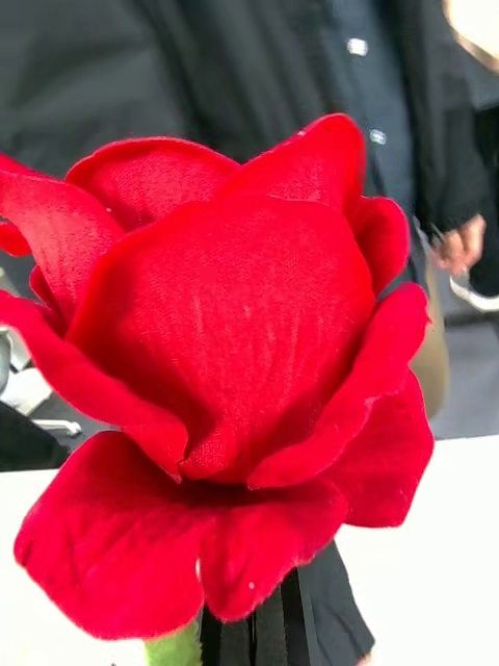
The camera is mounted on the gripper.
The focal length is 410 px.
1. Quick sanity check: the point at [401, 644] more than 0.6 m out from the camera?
No.
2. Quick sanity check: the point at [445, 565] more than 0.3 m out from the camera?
Yes.
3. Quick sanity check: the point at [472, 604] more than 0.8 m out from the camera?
No.
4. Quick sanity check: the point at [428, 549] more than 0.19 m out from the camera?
Yes.
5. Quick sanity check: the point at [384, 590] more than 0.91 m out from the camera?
No.
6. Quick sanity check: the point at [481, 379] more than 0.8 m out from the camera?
Yes.
